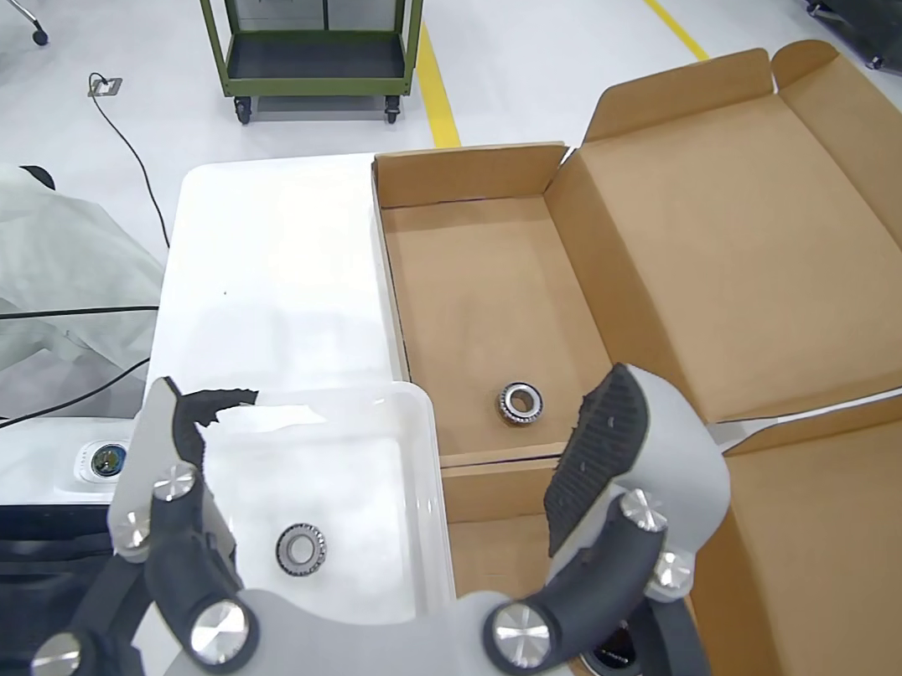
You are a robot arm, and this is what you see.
Query: I'm curious how wide the bearing is. Report lengths in centimetres. Answer in a sentence.
Result: Edge to edge, the bearing spans 3.9 cm.
